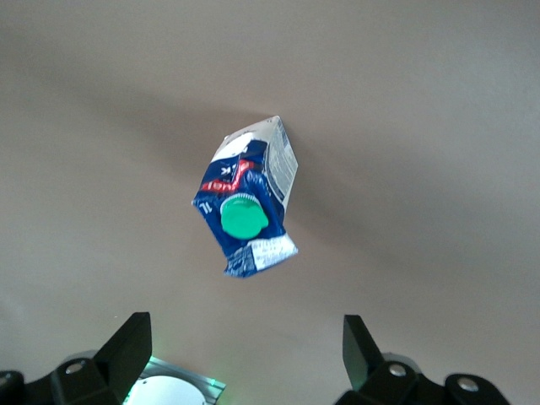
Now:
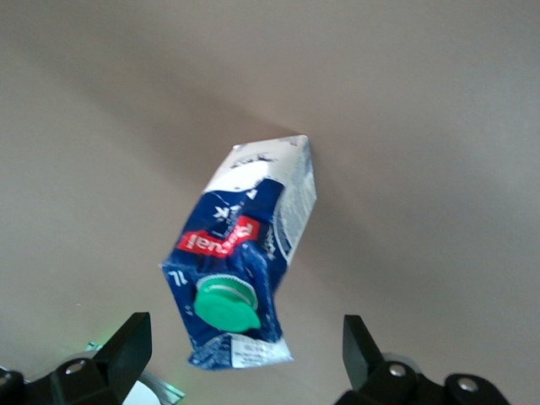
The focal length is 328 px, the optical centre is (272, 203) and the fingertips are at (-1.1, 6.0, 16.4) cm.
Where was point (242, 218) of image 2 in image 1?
[241, 161]
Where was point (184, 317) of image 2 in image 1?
[216, 236]
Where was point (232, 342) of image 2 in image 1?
[253, 251]
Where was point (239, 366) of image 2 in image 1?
[261, 268]
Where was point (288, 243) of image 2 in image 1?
[280, 192]
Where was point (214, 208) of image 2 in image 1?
[220, 169]
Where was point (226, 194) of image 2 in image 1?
[226, 160]
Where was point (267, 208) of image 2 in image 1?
[257, 155]
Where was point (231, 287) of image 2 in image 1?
[243, 201]
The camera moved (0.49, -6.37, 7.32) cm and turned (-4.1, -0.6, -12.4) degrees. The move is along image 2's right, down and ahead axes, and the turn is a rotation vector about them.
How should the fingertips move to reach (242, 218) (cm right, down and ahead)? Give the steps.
Match in image 1: (241, 161)
Lens distortion: small
With the camera's turn undone = (241, 161) rotated by (4.1, 0.6, 12.4) degrees = (256, 132)
Disparity in y = 132 − 218 = -86 px
Pixels from centre = 132 − 203 = -71 px
Depth = (focal length × move down − pixels from centre × move ahead) / disparity = (328 × (-6.37) − (-71) × 7.32) / (-86) = (-2089.36 − (-519.72)) / (-86) = -1569.64 / (-86) = 18.3 cm
Right of the camera = (x − centre x) × depth / focal length = (242 − 272) × 18.3 / 328 = -1.7 cm
Down from the camera = (y − centre y) × depth / focal length = (218 − 203) × 18.3 / 328 = 0.8 cm
From the fingertips = (right, down, depth) − fingertips = (-1.7, 0.8, 18.3) − (-1.1, 6.0, 16.4) = (-0.6, -5.2, 1.9) cm
If I closed now, would that point be between the fingertips? no
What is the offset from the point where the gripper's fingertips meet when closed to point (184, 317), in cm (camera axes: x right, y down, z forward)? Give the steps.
Match in image 1: (216, 236)
Lens distortion: small
With the camera's turn undone = (216, 236) rotated by (4.1, 0.6, 12.4) degrees = (216, 200)
Disparity in y = 200 − 317 = -117 px
Pixels from centre = 200 − 203 = -3 px
Depth = (focal length × move down − pixels from centre × move ahead) / disparity = (328 × (-6.37) − (-3) × 7.32) / (-117) = (-2089.36 − (-21.96)) / (-117) = -2067.4 / (-117) = 17.7 cm
Right of the camera = (x − centre x) × depth / focal length = (184 − 272) × 17.7 / 328 = -4.7 cm
Down from the camera = (y − centre y) × depth / focal length = (317 − 203) × 17.7 / 328 = 6.2 cm
From the fingertips = (right, down, depth) − fingertips = (-4.7, 6.2, 17.7) − (-1.1, 6.0, 16.4) = (-3.6, 0.2, 1.3) cm
If I closed now, would that point be between the fingertips? maybe
